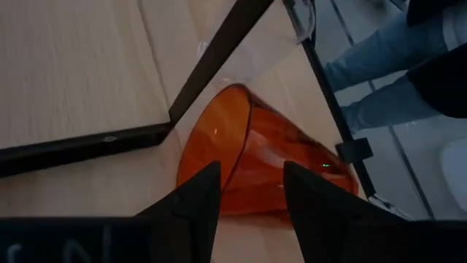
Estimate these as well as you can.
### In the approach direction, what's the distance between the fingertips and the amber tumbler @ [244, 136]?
2.3 cm along the approach axis.

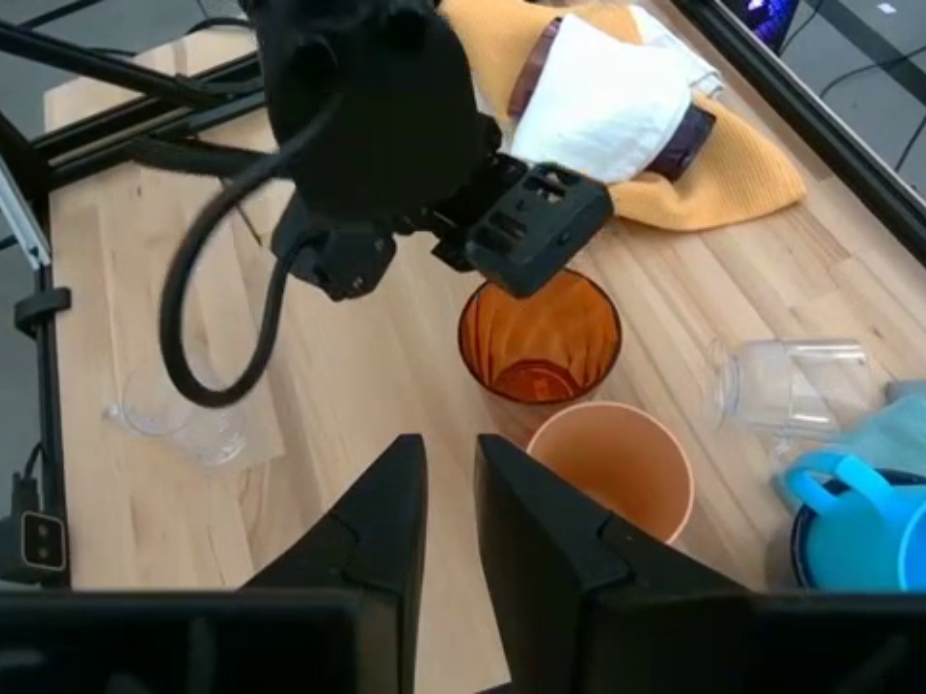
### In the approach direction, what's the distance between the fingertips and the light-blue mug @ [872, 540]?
14.7 cm along the approach axis.

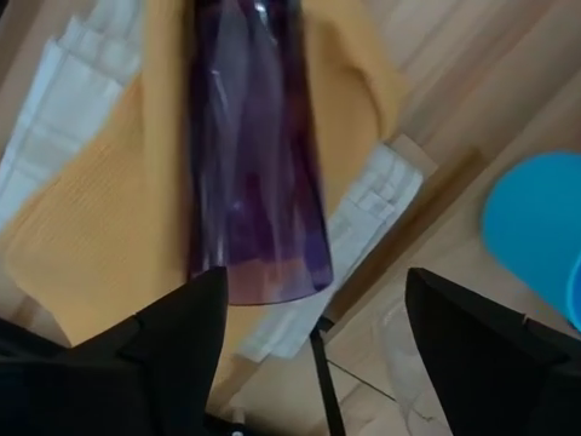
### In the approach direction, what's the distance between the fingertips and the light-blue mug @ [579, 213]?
8.0 cm along the approach axis.

